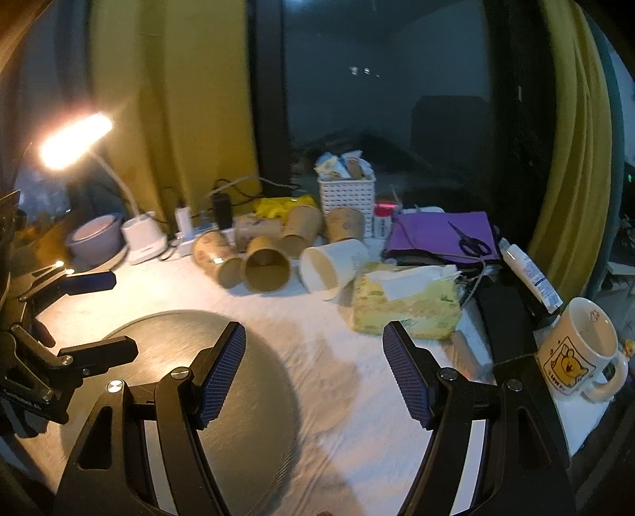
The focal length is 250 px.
(1) quick one: x, y, z of the white cup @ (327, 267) from the camera in millimetres? axes x right, y down, z forward.
Solution: (16, 10, 314)
